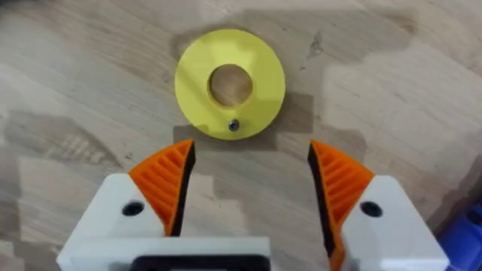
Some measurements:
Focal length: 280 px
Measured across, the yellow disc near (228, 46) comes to 3.4 inches.
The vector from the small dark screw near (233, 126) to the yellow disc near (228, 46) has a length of 2.5 inches.
